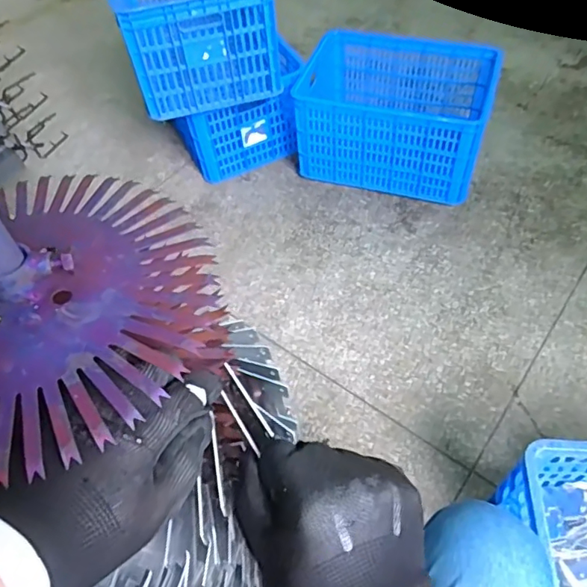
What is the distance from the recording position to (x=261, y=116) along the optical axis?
4.117 ft

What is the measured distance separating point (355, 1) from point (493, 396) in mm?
1305

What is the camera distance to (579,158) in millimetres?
1273

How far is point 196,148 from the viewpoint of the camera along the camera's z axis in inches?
49.86

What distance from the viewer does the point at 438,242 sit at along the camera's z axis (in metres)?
1.220

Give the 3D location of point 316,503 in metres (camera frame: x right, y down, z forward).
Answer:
(0.012, 0.115, 0.286)

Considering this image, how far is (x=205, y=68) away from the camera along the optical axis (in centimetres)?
106.7

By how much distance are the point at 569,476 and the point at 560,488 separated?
0.137 ft

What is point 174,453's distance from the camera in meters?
0.318

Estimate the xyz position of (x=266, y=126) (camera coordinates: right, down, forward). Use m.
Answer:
(-0.065, -0.412, 1.292)

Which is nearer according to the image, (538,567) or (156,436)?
(156,436)

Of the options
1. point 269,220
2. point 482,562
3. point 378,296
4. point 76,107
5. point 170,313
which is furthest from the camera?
point 76,107

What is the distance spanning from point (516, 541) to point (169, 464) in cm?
37.1

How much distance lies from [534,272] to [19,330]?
1.081m

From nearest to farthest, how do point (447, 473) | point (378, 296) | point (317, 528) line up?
point (317, 528) → point (447, 473) → point (378, 296)

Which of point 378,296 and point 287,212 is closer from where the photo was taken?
point 378,296

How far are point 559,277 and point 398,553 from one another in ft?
3.259

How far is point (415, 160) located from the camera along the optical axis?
1.199m

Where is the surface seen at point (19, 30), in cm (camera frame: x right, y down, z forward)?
(-77.5, -74.4, 148.2)

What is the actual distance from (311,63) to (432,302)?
0.617 m

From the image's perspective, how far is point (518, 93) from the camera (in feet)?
4.564

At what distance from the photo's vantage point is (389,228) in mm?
1252

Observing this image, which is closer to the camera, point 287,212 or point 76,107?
point 287,212
